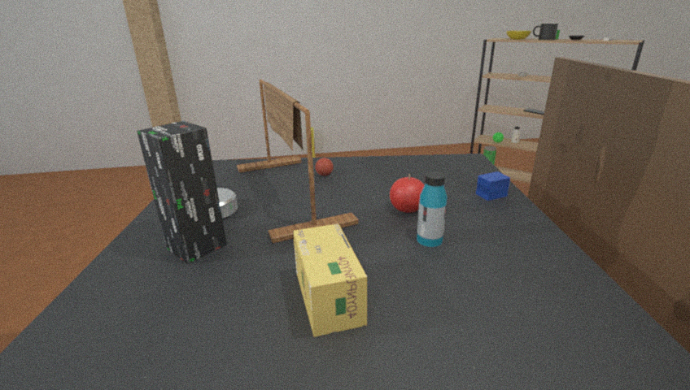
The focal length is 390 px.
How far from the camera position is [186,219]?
1.923ft

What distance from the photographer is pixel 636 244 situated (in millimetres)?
710

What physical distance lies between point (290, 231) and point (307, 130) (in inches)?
7.03

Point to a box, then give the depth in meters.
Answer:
(330,279), 0.444 meters

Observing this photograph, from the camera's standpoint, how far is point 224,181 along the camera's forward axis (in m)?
0.910

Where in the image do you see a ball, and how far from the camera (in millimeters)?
[324, 166], 902 millimeters

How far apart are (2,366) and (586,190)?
3.369 feet

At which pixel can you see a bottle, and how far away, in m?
(432, 210), 0.611 m

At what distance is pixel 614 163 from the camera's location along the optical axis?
762mm

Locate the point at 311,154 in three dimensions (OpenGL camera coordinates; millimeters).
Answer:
(-55, 66, -633)

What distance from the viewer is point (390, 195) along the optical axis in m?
0.738

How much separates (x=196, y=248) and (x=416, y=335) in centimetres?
36.3

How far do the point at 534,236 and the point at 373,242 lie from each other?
0.275m

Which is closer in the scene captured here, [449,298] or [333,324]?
[333,324]

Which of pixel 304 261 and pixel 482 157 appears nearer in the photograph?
pixel 304 261

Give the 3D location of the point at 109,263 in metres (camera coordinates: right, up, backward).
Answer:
(-0.373, -0.109, -0.614)

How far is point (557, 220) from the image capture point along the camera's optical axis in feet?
3.181

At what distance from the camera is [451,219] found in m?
0.721

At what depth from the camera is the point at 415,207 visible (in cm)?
72.2

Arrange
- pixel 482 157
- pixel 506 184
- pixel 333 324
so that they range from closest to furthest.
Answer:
pixel 333 324, pixel 506 184, pixel 482 157
